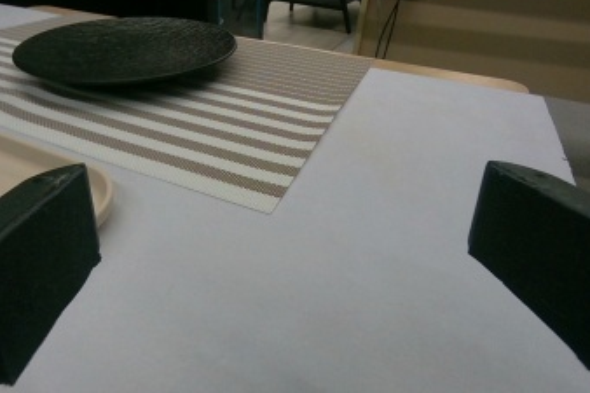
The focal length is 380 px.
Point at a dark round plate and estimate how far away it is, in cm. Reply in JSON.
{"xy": [130, 49], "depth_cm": 40.0}
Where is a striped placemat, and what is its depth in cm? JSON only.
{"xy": [217, 130], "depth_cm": 28.2}
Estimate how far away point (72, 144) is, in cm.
26.1
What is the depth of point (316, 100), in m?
0.33
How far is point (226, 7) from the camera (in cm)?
192.2
